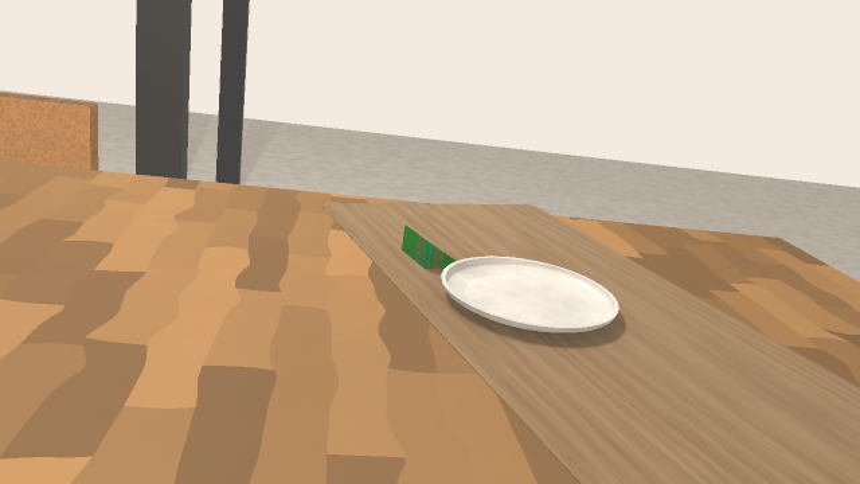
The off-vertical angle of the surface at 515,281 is 89°.
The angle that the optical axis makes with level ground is 18°.
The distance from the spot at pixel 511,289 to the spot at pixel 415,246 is 11 centimetres.
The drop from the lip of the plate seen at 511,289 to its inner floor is 1 centimetre.
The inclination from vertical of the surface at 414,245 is 0°.
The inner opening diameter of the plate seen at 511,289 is 15 centimetres.
